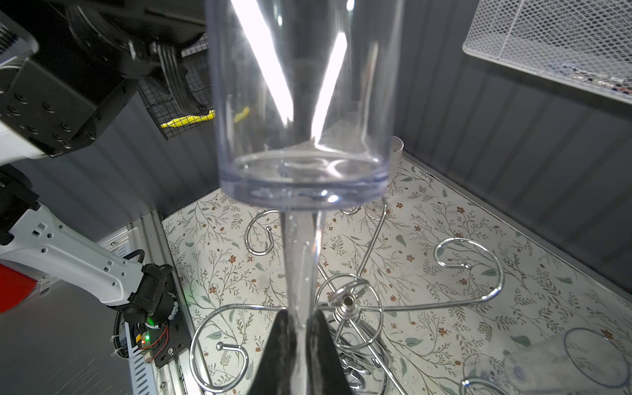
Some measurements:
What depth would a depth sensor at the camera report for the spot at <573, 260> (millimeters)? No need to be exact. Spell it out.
Five hundred fifty-four millimetres

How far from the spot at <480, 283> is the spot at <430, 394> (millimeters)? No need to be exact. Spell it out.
Two hundred thirty-one millimetres

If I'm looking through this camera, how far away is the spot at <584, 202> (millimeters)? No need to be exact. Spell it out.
Five hundred ten millimetres

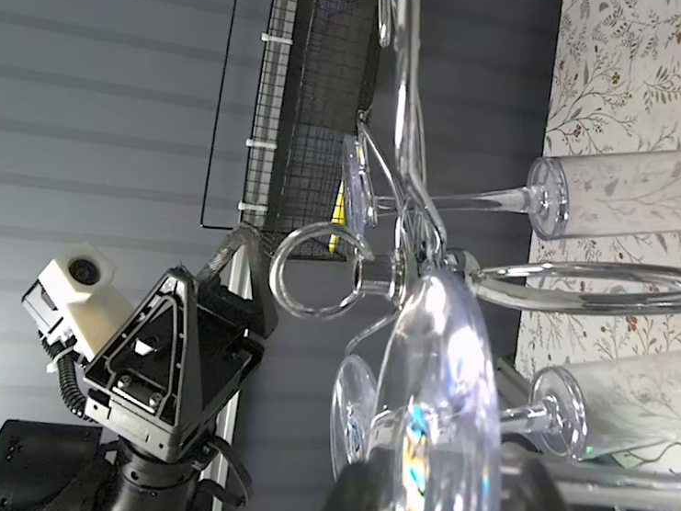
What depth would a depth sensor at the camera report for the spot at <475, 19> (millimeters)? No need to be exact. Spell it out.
Eight hundred thirteen millimetres

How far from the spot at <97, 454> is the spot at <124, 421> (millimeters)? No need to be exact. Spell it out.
Seventy-eight millimetres

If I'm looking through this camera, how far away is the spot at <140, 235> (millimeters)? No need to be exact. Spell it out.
Eight hundred nine millimetres

